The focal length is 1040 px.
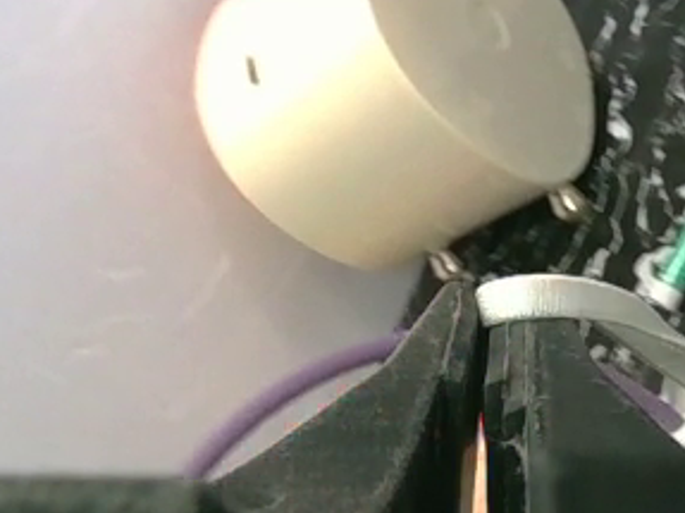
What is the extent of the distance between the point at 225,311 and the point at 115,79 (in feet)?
0.635

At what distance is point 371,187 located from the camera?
68.7cm

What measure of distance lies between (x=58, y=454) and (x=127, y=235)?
16.1 centimetres

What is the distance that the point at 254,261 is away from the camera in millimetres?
851

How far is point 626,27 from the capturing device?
2.622 feet

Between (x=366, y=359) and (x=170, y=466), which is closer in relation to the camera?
(x=170, y=466)

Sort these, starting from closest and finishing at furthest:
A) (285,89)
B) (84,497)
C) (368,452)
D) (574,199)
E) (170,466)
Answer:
(84,497), (368,452), (285,89), (574,199), (170,466)

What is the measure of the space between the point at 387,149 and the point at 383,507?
1.946 ft

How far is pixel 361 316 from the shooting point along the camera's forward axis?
2.969 feet

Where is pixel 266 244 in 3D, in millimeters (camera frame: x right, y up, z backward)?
(-57, 11, -854)

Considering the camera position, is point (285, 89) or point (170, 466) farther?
point (170, 466)

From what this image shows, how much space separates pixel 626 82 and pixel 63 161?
16.27 inches

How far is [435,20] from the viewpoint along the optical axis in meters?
0.663

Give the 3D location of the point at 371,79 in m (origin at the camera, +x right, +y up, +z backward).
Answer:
(0.019, 0.107, -0.632)

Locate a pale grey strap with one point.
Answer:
[683, 371]

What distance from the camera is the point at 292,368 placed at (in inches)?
34.50

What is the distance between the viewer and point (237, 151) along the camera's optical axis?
0.708 metres

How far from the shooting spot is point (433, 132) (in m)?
0.639
